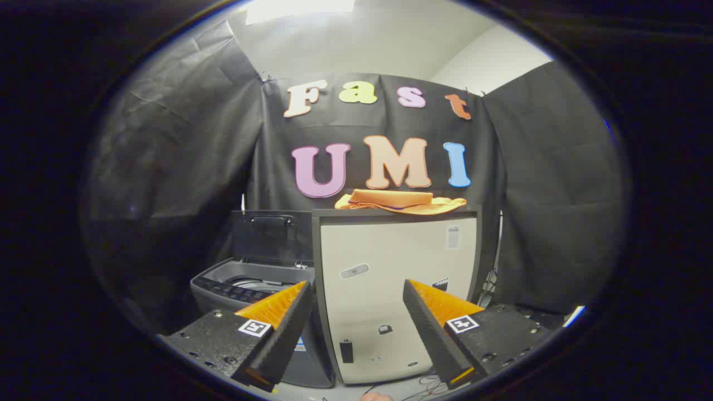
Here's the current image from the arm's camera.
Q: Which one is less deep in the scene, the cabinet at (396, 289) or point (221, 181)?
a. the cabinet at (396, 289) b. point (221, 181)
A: a
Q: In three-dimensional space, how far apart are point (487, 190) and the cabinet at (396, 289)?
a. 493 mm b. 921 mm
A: b
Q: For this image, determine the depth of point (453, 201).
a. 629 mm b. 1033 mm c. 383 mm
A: c
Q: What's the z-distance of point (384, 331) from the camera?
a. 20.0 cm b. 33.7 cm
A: b
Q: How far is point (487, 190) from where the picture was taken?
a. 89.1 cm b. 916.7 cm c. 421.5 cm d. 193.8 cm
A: a
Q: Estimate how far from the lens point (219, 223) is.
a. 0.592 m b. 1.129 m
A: a
